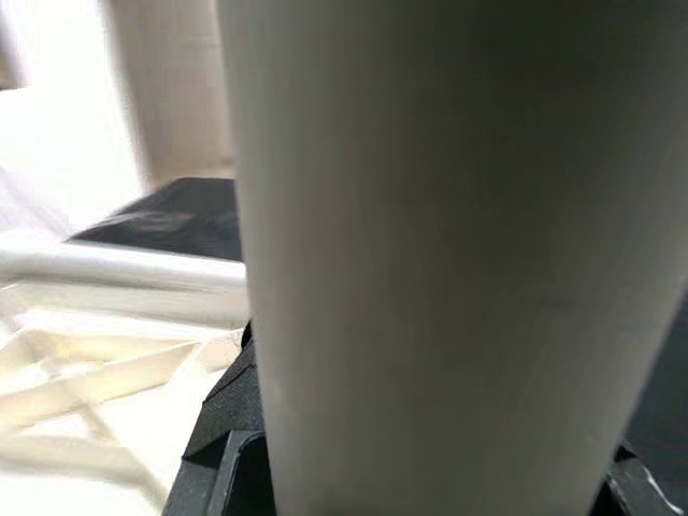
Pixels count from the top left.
> Pick the nearer of the point at (100,479) and the point at (649,91).
The point at (649,91) sits closer.
> Distance of the leg at (453,258) relative to the point at (261,182)?
Straight line: 23 millimeters.
> What's the distance from my viewpoint to the leg at (453,258)?
Approximately 44 millimeters.
> Please tell me the depth of the point at (639,305) as seen from the camera.
50 millimeters or so.
